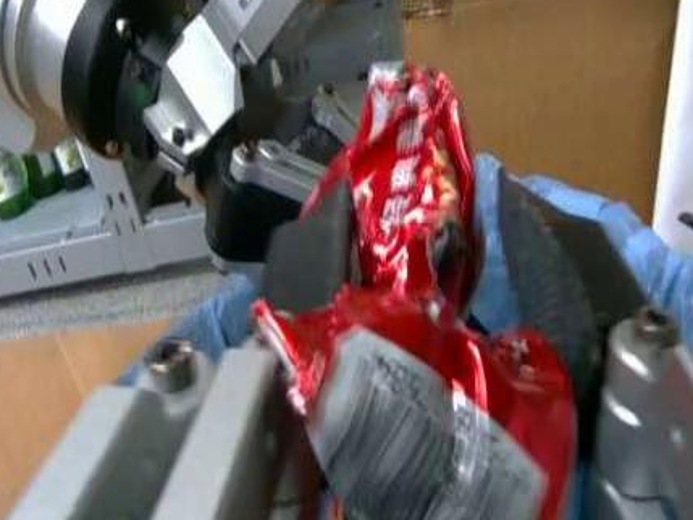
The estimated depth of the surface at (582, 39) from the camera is 61.3 cm.
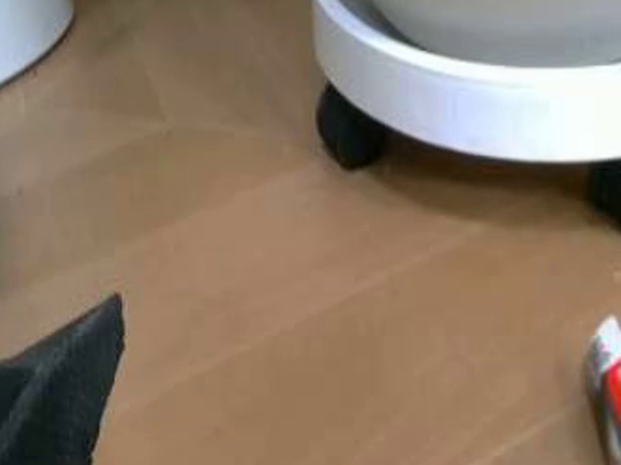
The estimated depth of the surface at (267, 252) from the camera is 48.8 cm.
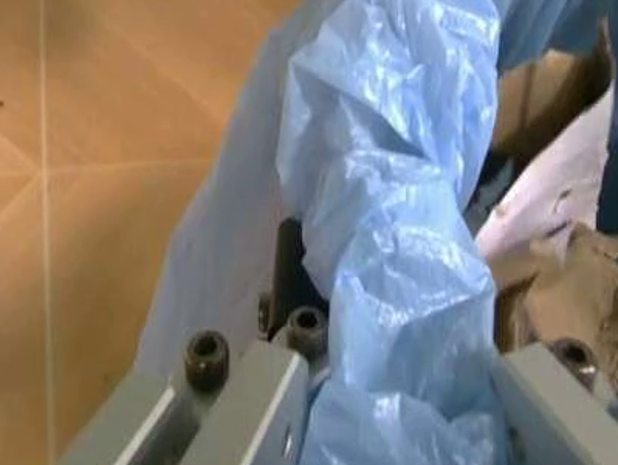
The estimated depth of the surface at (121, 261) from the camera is 43.1 cm.
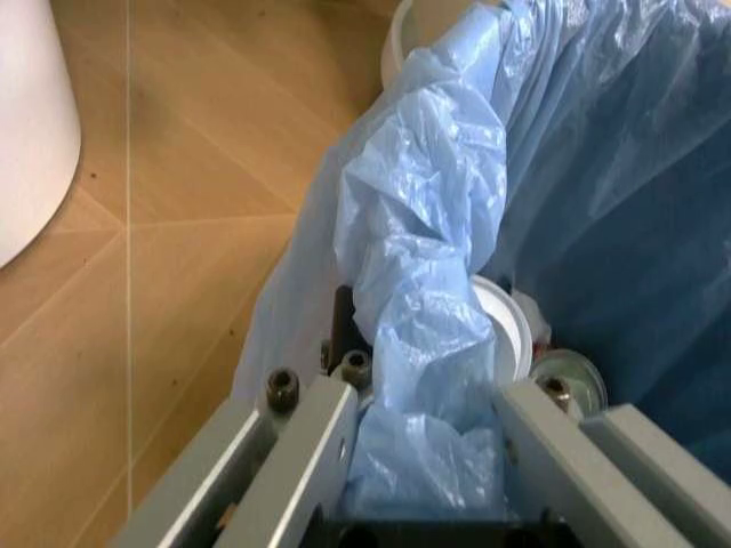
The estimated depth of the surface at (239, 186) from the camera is 48.5 cm.
